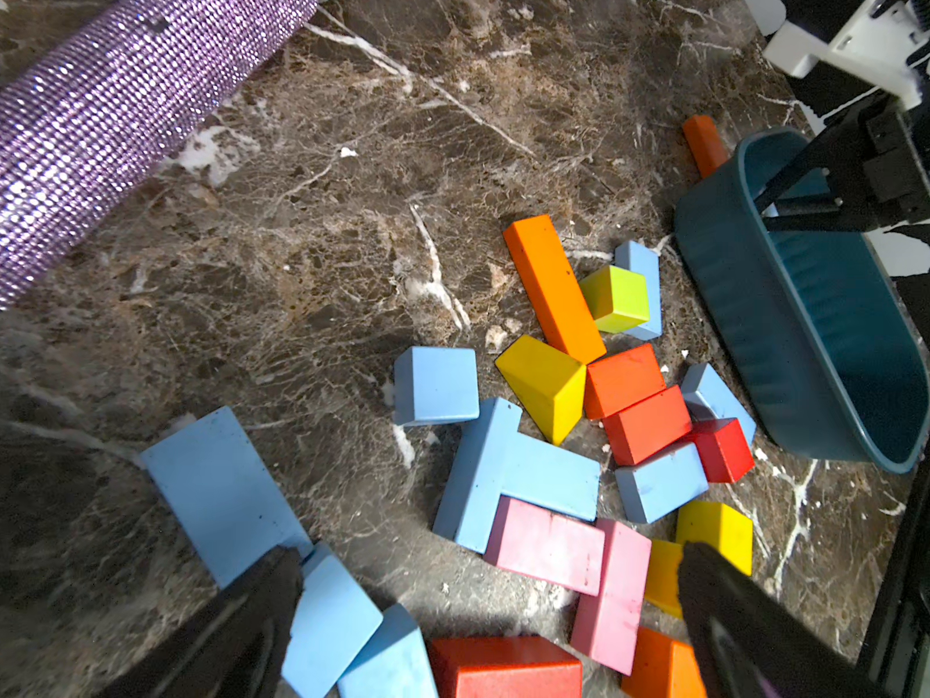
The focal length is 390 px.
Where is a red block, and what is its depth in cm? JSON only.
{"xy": [650, 425], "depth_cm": 23.7}
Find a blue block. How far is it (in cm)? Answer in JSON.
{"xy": [208, 471], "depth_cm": 13.5}
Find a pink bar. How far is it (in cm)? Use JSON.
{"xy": [607, 621], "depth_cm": 19.0}
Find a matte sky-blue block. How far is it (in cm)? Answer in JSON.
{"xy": [657, 485], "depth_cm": 22.7}
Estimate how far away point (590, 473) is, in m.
0.21
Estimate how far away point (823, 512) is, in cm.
32.4
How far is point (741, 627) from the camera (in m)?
0.07
